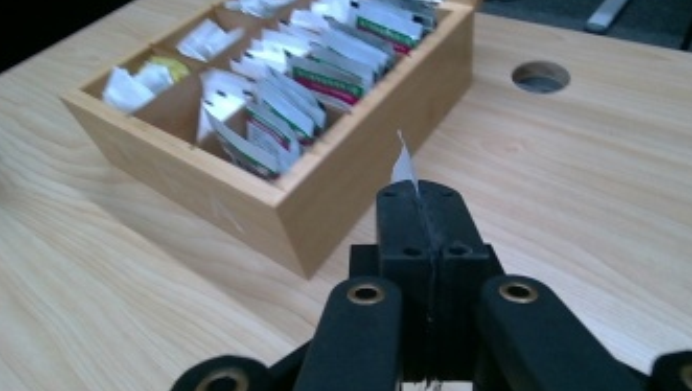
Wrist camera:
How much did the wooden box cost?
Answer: The photo can't show what the box cost.
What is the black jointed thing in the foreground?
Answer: A gripper
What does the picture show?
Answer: A black gripper is in front of an open wooden box of small packets on a wood-grain table.
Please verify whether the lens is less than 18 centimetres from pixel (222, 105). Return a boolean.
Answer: False
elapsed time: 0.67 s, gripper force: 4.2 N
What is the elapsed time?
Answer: 0.67 s
